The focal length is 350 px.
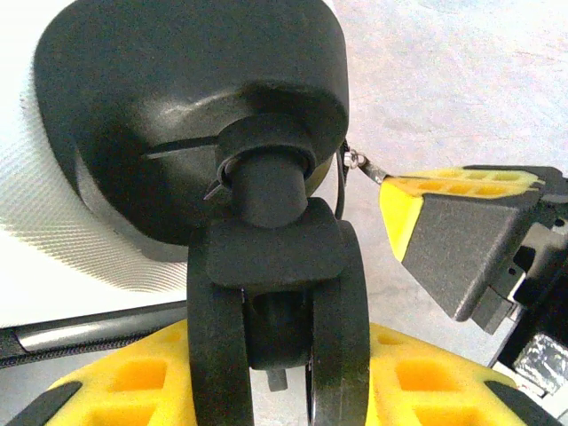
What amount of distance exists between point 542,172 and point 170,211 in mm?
152

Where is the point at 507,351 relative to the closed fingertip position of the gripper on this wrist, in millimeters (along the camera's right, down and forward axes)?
(78, 13, 26)

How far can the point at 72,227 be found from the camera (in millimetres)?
99

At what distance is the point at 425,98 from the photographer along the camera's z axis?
0.34 m

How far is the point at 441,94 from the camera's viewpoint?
0.34 meters

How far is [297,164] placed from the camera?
0.268 ft

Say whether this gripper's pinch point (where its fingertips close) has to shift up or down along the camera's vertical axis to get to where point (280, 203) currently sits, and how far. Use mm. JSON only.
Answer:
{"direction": "up", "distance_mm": 37}

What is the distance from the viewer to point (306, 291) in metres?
0.08

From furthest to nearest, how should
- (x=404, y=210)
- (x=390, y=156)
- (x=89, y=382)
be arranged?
(x=390, y=156) → (x=404, y=210) → (x=89, y=382)

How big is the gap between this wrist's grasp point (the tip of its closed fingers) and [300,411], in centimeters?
18.9

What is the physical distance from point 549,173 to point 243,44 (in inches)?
5.58

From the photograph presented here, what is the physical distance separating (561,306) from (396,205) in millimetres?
72

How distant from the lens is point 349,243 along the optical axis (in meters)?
0.08

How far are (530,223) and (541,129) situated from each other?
272 millimetres

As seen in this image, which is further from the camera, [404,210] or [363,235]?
[363,235]

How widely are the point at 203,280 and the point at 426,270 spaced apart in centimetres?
11.0

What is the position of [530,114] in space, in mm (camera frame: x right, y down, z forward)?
(240, -95, 329)

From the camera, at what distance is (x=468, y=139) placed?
320mm

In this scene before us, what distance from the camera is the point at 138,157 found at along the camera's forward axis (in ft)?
0.28

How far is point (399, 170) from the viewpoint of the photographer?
311mm

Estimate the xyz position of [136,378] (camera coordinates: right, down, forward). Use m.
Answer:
(-0.026, 0.030, 0.064)

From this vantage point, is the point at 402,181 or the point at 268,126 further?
the point at 402,181

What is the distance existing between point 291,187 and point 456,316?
0.360 feet

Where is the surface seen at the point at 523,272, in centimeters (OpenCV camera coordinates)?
(9.0, 2.1, 12.7)

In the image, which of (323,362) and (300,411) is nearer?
(323,362)

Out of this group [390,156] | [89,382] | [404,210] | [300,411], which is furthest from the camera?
[390,156]

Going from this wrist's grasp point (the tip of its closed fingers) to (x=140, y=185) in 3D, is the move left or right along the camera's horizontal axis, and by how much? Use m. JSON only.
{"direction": "left", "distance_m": 0.038}
